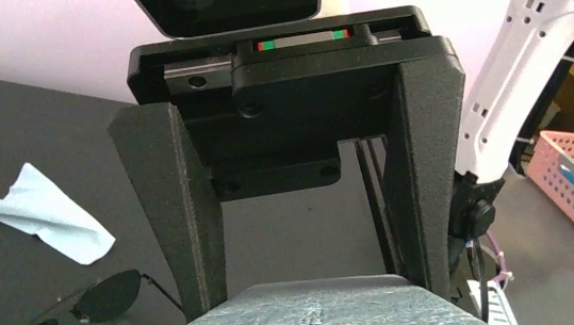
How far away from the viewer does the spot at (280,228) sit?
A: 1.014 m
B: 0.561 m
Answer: B
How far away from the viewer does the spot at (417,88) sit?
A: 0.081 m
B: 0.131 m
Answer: B
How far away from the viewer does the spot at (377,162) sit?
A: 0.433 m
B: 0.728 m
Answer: B
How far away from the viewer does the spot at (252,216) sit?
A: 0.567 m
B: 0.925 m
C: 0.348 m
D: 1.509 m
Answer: A
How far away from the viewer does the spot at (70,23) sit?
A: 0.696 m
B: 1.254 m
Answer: A
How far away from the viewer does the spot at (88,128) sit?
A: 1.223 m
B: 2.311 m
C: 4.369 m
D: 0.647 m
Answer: D
